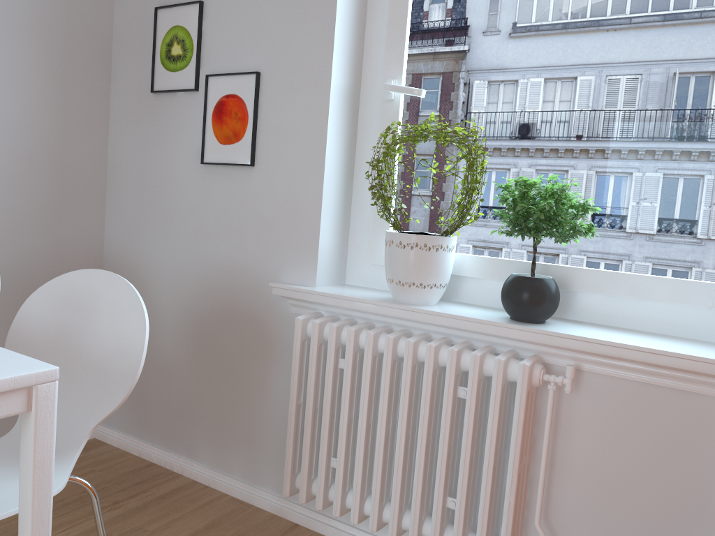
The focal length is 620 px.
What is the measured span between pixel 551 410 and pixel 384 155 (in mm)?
870

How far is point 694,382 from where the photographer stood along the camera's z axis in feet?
4.75

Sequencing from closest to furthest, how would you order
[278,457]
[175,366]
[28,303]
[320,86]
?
1. [28,303]
2. [320,86]
3. [278,457]
4. [175,366]

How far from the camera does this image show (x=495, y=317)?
5.60 ft

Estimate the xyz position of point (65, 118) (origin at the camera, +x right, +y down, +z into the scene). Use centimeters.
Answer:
(-106, -56, 241)

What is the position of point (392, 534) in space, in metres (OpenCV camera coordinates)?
(0.15, 0.78, 1.76)

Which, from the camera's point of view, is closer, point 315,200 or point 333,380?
point 333,380

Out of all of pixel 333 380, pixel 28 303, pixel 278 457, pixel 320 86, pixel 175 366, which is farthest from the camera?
pixel 175 366

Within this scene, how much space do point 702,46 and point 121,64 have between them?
2.05 meters

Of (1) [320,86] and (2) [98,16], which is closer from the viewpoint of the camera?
(1) [320,86]

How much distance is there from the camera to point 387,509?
1.81 m

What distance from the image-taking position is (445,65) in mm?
1943

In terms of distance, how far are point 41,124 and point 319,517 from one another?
1.75 metres

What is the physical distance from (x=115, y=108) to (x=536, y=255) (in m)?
1.78

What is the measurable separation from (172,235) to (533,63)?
1.43m

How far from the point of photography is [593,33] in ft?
5.61

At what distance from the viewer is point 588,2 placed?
1.71 meters

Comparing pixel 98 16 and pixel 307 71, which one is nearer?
pixel 307 71

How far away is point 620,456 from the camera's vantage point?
155 cm

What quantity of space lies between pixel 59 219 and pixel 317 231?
1109 mm

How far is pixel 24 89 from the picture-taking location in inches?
88.8

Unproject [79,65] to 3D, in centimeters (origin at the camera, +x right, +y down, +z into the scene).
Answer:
(-102, -77, 243)

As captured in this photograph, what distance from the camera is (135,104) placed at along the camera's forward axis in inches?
97.6
